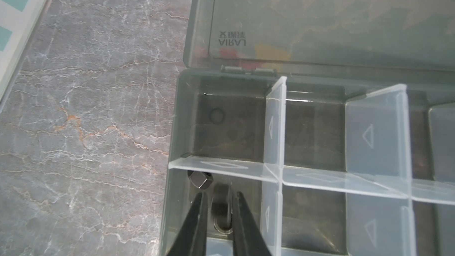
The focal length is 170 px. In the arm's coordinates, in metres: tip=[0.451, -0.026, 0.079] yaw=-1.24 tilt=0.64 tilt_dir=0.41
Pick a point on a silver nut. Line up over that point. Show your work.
Silver nut: at (200, 178)
Where the gripper would land: (220, 178)
Gap right in the picture ≈ -0.015 m
Gap up in the picture ≈ 0.004 m
Picture right, in the arm's axes = (cos(yaw), sin(yaw)) = (cos(-1.24), sin(-1.24)) = (0.325, -0.946)
Picture up, in the arm's axes = (-sin(yaw), cos(yaw)) = (0.946, 0.325)
Move = gap right × picture right + gap up × picture up = -0.015 × (0.325, -0.946) + 0.004 × (0.946, 0.325) = (-0.001, 0.015) m
New position = tip + move = (0.451, -0.026) + (-0.001, 0.015) = (0.450, -0.011) m
Distance to move = √((-0.001)² + 0.015²) = 0.015 m
Already lined up (within 0.02 m)? 0.015 < 0.02, so yes
